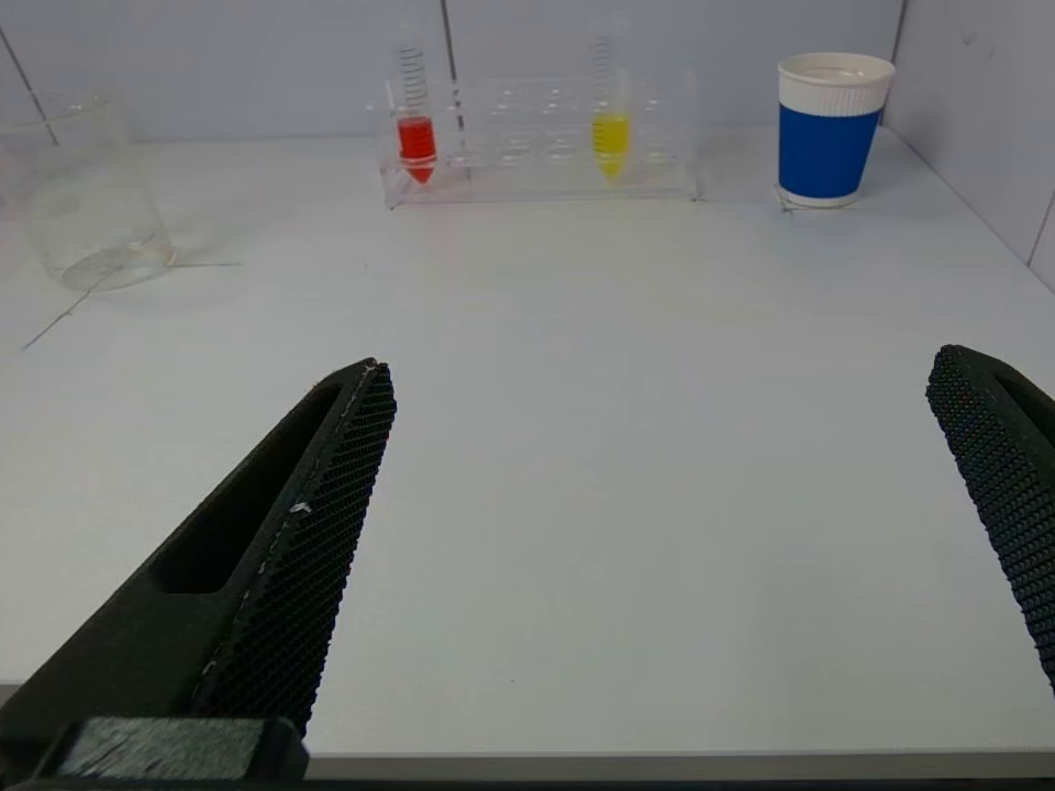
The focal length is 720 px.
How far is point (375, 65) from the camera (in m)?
0.65
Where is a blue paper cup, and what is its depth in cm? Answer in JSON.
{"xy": [833, 84], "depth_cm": 46.0}
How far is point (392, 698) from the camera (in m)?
0.23
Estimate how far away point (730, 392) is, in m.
0.36
